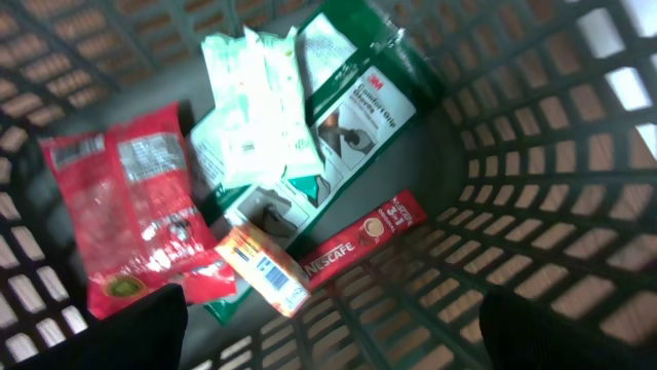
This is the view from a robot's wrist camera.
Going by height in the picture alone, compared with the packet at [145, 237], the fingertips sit lower.
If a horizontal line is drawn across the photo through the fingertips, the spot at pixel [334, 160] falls above it.
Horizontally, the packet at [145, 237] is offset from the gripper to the left.
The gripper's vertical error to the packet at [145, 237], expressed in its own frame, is 7.1 cm down.
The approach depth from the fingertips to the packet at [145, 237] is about 13.1 cm.
